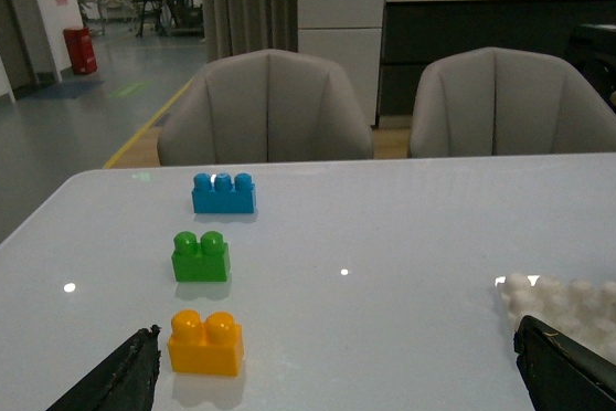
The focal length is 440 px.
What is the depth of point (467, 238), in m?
0.631
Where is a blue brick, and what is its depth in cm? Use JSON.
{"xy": [221, 197], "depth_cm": 69.6}
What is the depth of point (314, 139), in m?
1.053
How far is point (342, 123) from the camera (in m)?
0.993
